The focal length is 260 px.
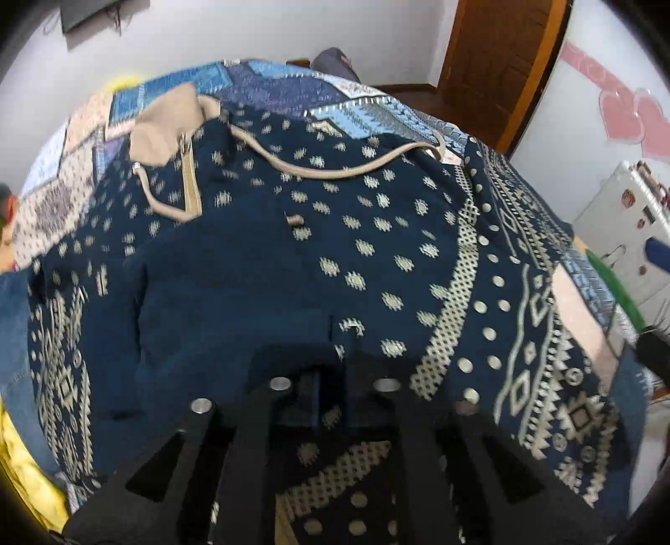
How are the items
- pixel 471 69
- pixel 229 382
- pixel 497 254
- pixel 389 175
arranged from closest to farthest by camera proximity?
pixel 229 382
pixel 497 254
pixel 389 175
pixel 471 69

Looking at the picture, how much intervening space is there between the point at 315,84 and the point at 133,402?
443mm

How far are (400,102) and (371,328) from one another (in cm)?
34.0

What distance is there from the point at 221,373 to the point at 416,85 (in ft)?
7.379

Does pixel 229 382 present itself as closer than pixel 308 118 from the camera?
Yes

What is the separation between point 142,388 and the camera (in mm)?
98

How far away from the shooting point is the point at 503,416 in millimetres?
102

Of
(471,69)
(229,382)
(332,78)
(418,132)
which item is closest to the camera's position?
(229,382)

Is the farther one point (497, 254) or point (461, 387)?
point (497, 254)

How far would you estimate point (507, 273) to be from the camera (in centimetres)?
15.5

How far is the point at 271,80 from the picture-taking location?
0.336 metres

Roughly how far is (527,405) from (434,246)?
12.3 centimetres

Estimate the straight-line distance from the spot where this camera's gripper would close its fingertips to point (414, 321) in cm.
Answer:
4.7

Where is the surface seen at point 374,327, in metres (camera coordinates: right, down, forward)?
(0.022, 0.031, 0.137)

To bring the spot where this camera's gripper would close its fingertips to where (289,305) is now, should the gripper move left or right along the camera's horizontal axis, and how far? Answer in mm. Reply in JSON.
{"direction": "left", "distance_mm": 23}

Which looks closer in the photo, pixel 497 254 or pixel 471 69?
pixel 497 254

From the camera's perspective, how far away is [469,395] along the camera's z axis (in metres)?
0.113

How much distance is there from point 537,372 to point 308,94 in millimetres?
409

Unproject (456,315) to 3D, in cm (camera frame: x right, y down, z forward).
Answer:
(7.4, 2.8, 14.3)

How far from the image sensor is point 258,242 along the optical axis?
13.7cm

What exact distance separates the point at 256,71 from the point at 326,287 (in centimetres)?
50.0

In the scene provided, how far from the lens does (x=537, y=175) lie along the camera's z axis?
828 mm

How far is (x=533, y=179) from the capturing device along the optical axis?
86.0cm

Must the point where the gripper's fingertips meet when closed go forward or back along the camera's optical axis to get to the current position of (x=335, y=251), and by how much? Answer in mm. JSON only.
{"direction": "forward", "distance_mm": 27}

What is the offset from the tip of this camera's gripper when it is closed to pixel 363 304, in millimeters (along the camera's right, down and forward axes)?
(16, -15, 12)

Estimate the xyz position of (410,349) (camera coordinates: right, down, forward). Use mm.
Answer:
(41, 43, 131)

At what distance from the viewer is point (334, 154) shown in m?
0.200
